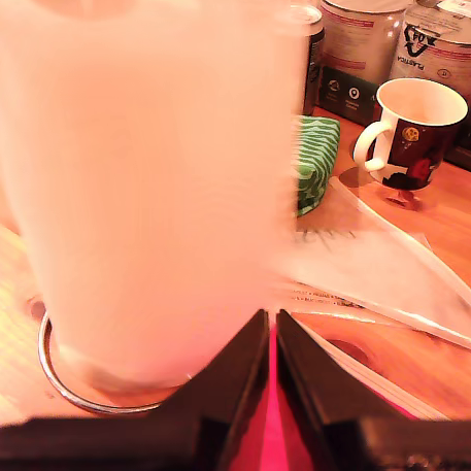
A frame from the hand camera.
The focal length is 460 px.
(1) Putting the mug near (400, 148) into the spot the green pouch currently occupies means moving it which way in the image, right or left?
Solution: Left.
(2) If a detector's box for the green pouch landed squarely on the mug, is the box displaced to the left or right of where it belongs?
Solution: Right.
